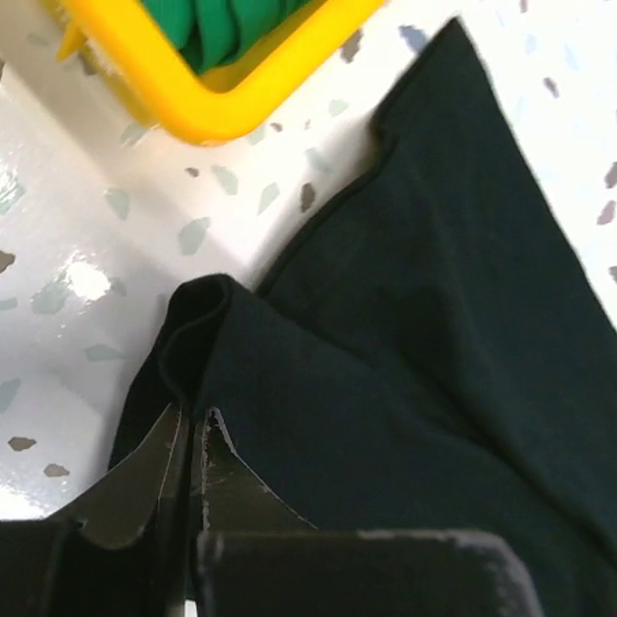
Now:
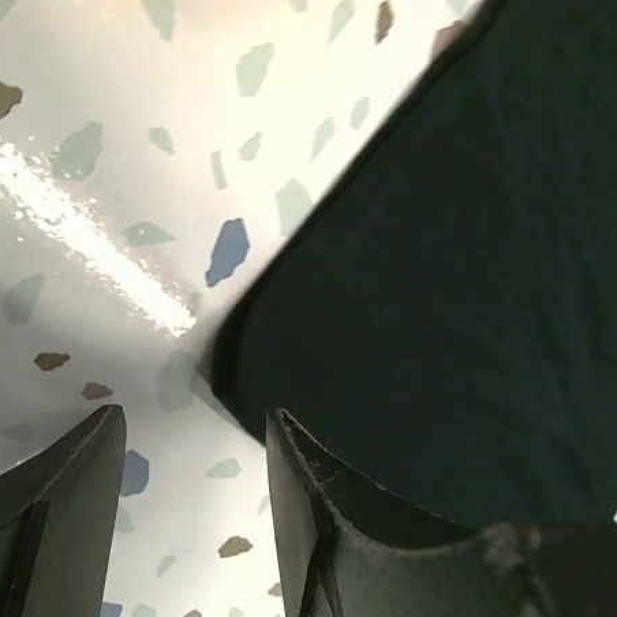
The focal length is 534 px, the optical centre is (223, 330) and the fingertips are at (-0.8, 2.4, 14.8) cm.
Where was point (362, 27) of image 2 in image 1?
[287, 202]
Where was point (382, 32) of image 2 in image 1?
[307, 204]
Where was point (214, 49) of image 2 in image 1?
[161, 224]
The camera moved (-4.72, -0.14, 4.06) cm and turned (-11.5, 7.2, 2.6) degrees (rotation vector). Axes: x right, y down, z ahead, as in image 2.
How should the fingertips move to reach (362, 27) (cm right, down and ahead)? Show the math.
Same point in image 1: (287, 202)
Lens distortion: small
With the camera's turn undone = (287, 202) rotated by (11.5, -7.2, -2.6) degrees = (213, 81)
Shift in x = 213 - 362 = -149 px
Pixels from centre = 213 - 223 = -10 px
Depth = (focal length × move right - pixels from centre × move ahead) / shift = (534 × (-4.72) - (-10) × 4.06) / (-149) = (-2520.48 - (-40.6)) / (-149) = -2479.88 / (-149) = 16.6 cm
Right of the camera = (x - centre x) × depth / focal length = (362 - 223) × 16.6 / 534 = 4.3 cm
Down from the camera = (y - centre y) × depth / focal length = (27 - 330) × 16.6 / 534 = -9.4 cm
From the fingertips = (right, down, depth) - fingertips = (4.3, -9.4, 16.6) - (-0.8, 2.4, 14.8) = (5.1, -11.8, 1.8) cm
Between the fingers? no
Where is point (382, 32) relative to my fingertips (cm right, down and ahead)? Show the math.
Same point in image 1: (307, 204)
Lens distortion: small
With the camera's turn undone = (307, 204) rotated by (11.5, -7.2, -2.6) degrees = (234, 83)
Shift in x = 234 - 382 = -148 px
Pixels from centre = 234 - 223 = 11 px
Depth = (focal length × move right - pixels from centre × move ahead) / shift = (534 × (-4.72) - 11 × 4.06) / (-148) = (-2520.48 - 44.66) / (-148) = -2565.14 / (-148) = 17.3 cm
Right of the camera ≈ 5.2 cm
Down from the camera ≈ -9.8 cm
From the fingertips = (right, down, depth) - fingertips = (5.2, -9.8, 17.3) - (-0.8, 2.4, 14.8) = (6.0, -12.2, 2.5) cm
Between the fingers? no
